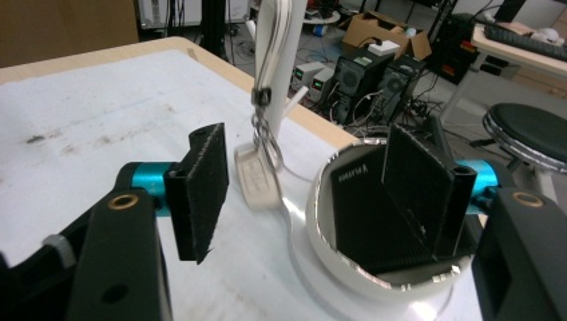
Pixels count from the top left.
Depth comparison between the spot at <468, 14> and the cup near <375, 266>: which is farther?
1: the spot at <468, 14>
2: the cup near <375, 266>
1
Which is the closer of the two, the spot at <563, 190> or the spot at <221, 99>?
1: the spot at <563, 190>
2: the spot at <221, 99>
2
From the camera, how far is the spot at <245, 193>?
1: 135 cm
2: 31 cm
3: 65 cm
2
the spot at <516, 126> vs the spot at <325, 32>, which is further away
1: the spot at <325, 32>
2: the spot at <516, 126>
1
